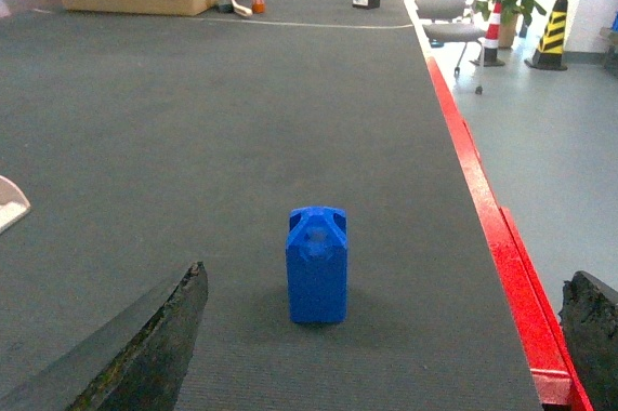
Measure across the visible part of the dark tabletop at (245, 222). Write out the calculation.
Actual size ≈ 49.7 cm
Opposite edges: (20, 222), (477, 222)
Apparent size = 477 − 20 = 457 px
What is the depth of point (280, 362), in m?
0.318
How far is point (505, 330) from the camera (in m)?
0.347
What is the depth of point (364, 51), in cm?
110.3
